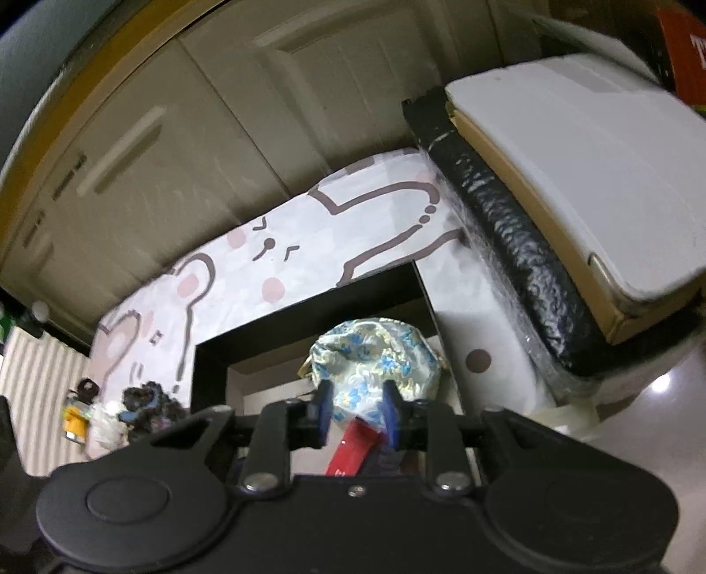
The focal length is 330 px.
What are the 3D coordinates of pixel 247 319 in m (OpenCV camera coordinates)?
(-0.124, 0.014, 0.349)

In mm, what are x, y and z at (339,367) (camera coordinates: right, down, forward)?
(-15, 44, 236)

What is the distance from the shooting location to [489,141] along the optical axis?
19.4cm

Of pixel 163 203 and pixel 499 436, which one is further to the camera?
pixel 163 203

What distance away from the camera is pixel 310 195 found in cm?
41.0

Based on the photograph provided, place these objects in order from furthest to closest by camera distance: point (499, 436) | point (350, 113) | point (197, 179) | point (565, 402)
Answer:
point (197, 179), point (350, 113), point (565, 402), point (499, 436)

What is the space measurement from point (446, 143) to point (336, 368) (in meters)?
0.22

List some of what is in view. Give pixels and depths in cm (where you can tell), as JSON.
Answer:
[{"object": "red packet", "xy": [353, 446]}, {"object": "pouch", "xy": [380, 358], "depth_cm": 22.9}]

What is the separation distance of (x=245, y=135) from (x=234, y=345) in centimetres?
27.7

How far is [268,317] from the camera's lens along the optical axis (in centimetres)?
24.5

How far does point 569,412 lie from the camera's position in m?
0.19

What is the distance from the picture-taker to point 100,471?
0.153 feet

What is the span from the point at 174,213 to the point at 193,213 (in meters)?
0.03

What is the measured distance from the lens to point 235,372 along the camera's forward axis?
0.29m

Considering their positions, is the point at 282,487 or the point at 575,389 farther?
the point at 575,389

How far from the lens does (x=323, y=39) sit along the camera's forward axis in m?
0.28

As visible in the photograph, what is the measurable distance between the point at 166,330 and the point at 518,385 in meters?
0.43

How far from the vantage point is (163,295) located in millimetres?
460
